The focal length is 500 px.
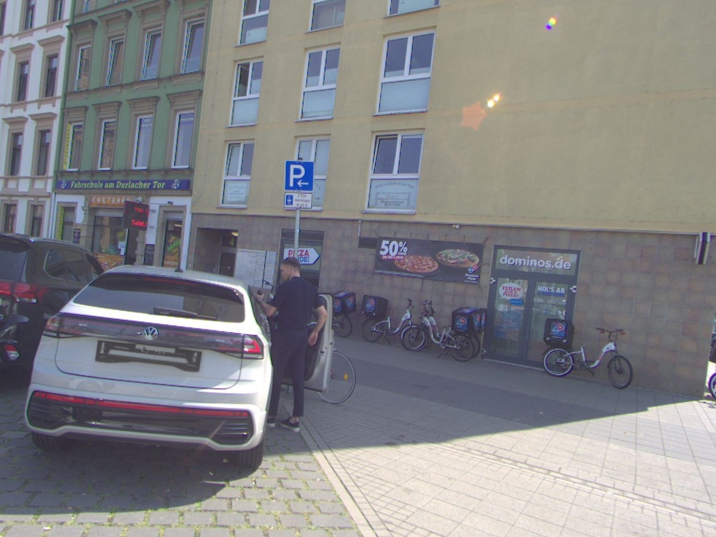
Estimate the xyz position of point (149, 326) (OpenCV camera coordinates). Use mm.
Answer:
(-1351, 362, 3145)

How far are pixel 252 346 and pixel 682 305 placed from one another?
10635mm

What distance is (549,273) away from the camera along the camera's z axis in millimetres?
12268

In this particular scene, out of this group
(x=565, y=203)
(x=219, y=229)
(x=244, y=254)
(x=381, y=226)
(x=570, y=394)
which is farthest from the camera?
(x=219, y=229)

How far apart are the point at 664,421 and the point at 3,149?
29.8 m

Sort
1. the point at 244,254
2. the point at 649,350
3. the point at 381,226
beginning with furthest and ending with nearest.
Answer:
the point at 244,254, the point at 381,226, the point at 649,350

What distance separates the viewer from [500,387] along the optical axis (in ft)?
30.5

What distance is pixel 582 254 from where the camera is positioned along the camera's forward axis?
11950mm

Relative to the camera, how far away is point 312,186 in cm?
713

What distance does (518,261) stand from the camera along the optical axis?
1263 centimetres

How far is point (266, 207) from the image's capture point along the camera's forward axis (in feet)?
53.5

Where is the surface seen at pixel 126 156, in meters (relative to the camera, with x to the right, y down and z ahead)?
(-9.48, -4.39, 20.14)

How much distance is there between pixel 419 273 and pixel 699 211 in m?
6.17

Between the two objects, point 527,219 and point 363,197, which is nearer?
point 527,219

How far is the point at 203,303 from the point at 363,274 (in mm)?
11329

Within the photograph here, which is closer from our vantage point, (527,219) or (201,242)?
(527,219)

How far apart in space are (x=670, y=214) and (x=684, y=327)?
7.58ft

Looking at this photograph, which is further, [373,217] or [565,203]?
[373,217]

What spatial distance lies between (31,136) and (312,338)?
24952 millimetres

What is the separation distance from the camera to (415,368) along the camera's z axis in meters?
10.3

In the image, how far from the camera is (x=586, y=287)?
11862 mm

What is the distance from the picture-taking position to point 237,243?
19.8m

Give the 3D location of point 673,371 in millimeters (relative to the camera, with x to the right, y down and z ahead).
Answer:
(6624, 2108, 10957)
